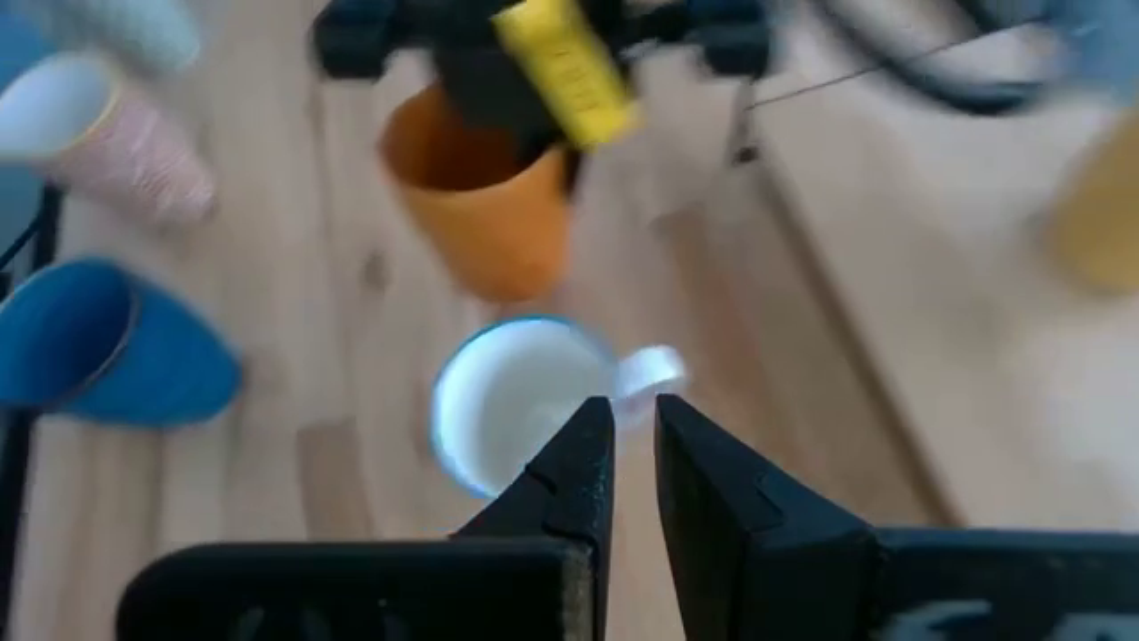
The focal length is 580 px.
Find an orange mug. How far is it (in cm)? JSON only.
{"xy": [488, 205], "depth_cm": 25.2}
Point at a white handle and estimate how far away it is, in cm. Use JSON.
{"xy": [650, 373], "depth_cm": 26.0}
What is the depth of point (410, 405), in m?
0.369
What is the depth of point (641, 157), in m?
0.422
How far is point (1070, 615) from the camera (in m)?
0.036
